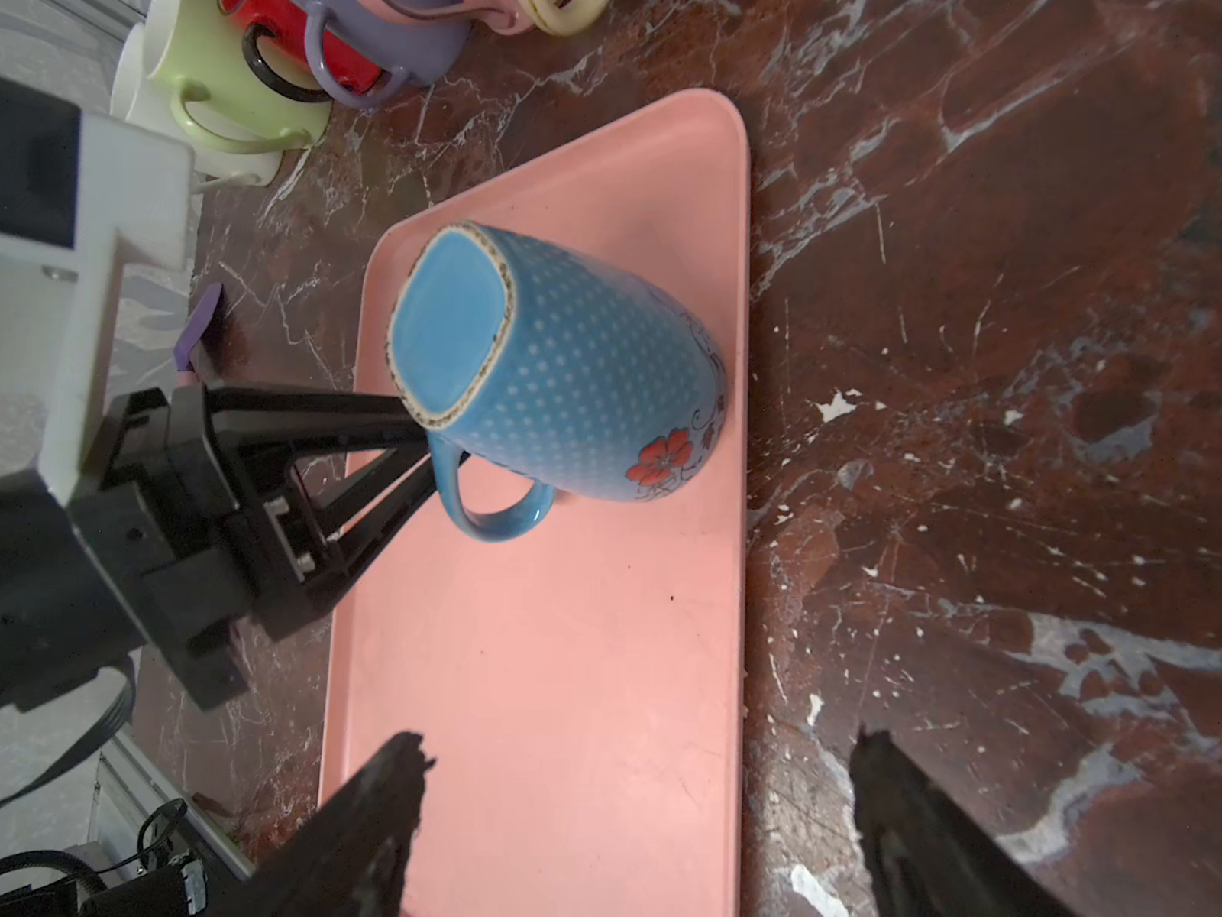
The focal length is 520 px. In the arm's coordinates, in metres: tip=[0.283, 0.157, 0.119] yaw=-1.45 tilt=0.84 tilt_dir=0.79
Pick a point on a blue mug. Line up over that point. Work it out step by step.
Blue mug: pixel (555, 371)
Going straight down, the gripper lands at: (799, 654)
Gap right in the image ≈ -0.037 m
Gap up in the image ≈ 0.081 m
Image right, in the arm's axes = (cos(yaw), sin(yaw)) = (cos(-1.45), sin(-1.45)) = (0.121, -0.993)
Image up, in the arm's axes = (-sin(yaw), cos(yaw)) = (0.993, 0.121)
Move = gap right × image right + gap up × image up = -0.037 × (0.121, -0.993) + 0.081 × (0.993, 0.121) = (0.076, 0.047) m
Goal = tip + move = (0.283, 0.157) + (0.076, 0.047) = (0.359, 0.204) m
Length of the move = √(0.076² + 0.047²) = 0.089 m
Lined up before the move (within 0.02 m)? 0.089 ≥ 0.02, so no
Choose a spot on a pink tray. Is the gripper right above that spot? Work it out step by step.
Pink tray: pixel (551, 651)
Going straight down, the gripper lands at: (799, 654)
Gap right in the image ≈ -0.115 m
Gap up in the image ≈ -0.009 m
Image right, in the arm's axes = (cos(yaw), sin(yaw)) = (cos(-1.45), sin(-1.45)) = (0.121, -0.993)
Image up, in the arm's axes = (-sin(yaw), cos(yaw)) = (0.993, 0.121)
Move = gap right × image right + gap up × image up = -0.115 × (0.121, -0.993) + (-0.009) × (0.993, 0.121) = (-0.023, 0.113) m
Goal = tip + move = (0.283, 0.157) + (-0.023, 0.113) = (0.260, 0.270) m
Length of the move = √((-0.023)² + 0.113²) = 0.115 m
Lined up (within 0.02 m)? 0.115 ≥ 0.02, so no
